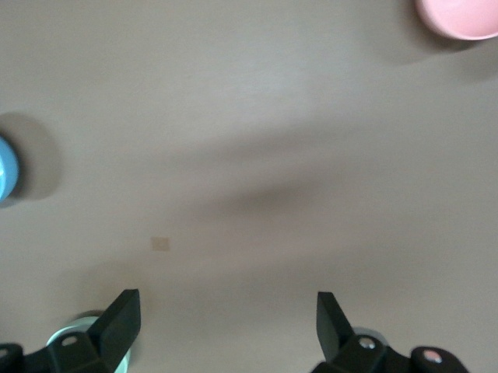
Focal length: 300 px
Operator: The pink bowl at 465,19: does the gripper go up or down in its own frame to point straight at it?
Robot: It's up.
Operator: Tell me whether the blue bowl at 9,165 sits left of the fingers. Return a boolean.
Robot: true
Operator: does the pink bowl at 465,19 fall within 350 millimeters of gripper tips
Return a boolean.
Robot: false
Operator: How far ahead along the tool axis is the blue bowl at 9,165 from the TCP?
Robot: 274 millimeters more.
